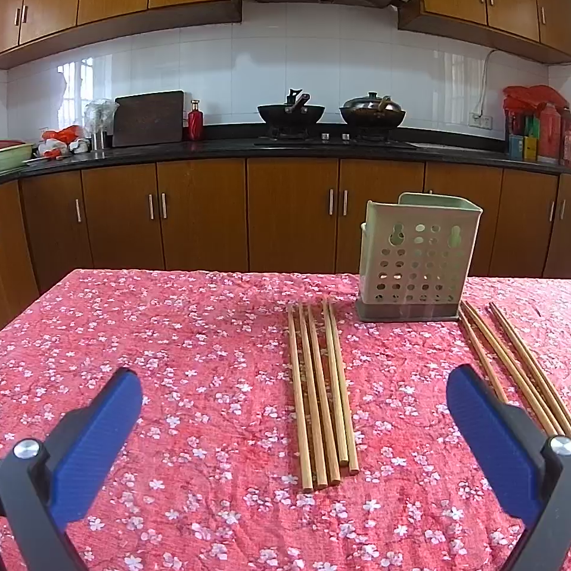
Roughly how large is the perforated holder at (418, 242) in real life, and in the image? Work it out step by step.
Physical size ≈ 15.4 cm
Edge pixels: (416, 318), (423, 193)
Size in pixels = √((423 - 416)² + (318 - 193)²) = 125 px
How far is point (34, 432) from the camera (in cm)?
22.8
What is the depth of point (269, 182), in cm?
147.2
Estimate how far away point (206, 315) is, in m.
0.436
